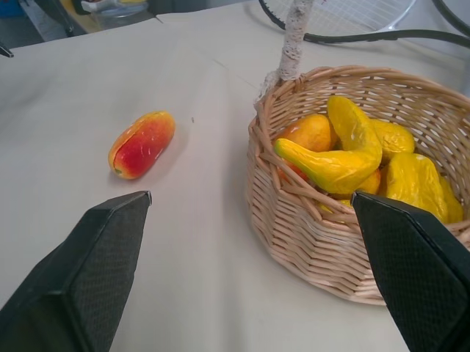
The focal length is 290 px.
Operator: Give your best guess for how wide the mango at (x=137, y=148) is. Reply in plain English.
Robot: 0.043 m, roughly.
